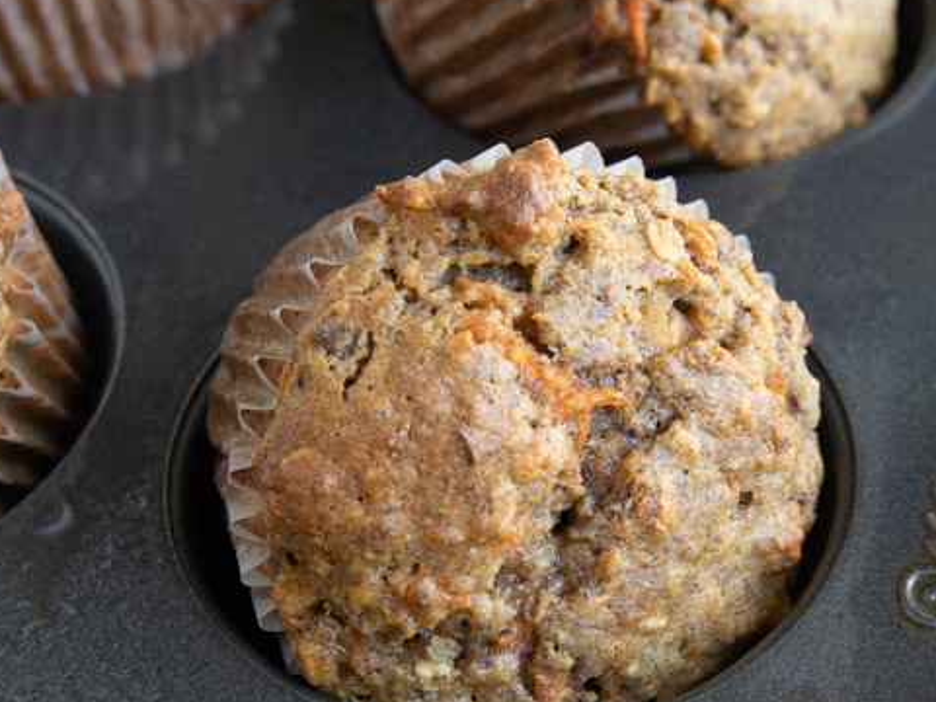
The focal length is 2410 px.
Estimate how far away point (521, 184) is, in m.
0.260
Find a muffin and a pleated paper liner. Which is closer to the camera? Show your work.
Muffin: at (515, 445), depth ≈ 25.3 cm
Pleated paper liner: at (275, 342), depth ≈ 28.2 cm
Comparison: 25.3 < 28.2
Closer to the camera: muffin
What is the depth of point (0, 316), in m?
0.288
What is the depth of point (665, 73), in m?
0.306
